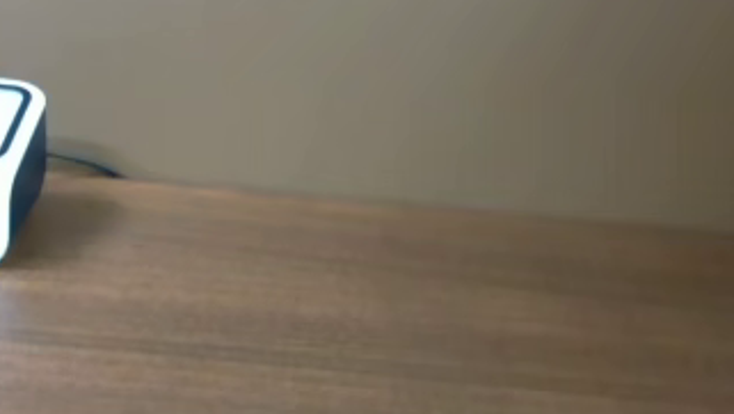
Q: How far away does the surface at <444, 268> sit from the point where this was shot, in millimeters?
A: It's roughly 559 millimeters from the lens.
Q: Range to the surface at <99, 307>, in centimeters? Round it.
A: Maybe 45 centimeters.
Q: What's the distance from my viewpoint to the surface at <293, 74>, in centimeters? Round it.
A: 60 centimeters or so.
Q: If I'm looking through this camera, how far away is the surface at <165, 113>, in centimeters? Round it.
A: I'd say 61 centimeters.
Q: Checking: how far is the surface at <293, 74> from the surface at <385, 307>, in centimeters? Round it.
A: I get 22 centimeters.
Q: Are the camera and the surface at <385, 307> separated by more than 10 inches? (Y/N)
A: Y
